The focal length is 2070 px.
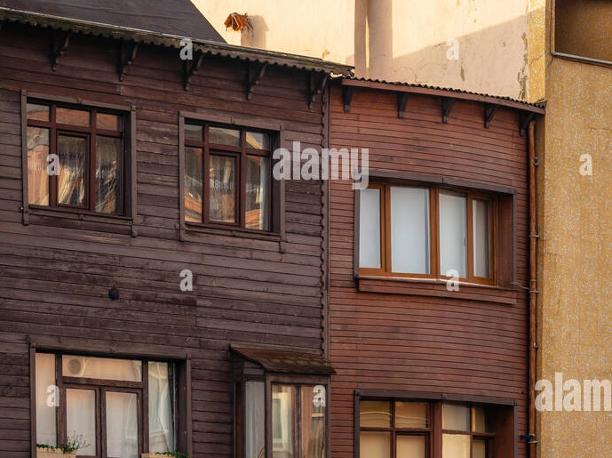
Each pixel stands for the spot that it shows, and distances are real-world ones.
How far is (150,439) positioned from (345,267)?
4353 millimetres

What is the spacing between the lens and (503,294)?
111 ft

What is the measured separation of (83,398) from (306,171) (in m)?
5.23

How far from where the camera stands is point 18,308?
29.5 meters

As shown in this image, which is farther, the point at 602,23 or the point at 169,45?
the point at 602,23

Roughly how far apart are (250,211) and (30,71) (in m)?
4.25

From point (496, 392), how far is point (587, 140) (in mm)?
4676

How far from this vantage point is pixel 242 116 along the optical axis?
3199 centimetres

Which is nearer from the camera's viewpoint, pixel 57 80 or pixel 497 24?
pixel 57 80

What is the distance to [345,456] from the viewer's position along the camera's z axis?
32.2m

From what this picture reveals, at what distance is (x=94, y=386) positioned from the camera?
99.2ft

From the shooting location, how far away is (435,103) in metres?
33.7

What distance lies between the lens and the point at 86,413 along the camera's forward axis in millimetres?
30178

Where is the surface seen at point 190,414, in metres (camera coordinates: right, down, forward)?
(-1.71, 2.75, 30.79)

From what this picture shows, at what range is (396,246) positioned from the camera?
3343 cm

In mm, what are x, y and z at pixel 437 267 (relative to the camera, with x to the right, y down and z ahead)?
(2130, 619, 33588)

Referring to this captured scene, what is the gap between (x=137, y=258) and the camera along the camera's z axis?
101 feet

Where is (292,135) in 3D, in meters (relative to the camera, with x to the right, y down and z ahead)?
(-0.21, -1.46, 32.46)

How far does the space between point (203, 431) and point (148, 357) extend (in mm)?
1399

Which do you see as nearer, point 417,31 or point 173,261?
point 173,261

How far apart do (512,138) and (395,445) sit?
557 centimetres
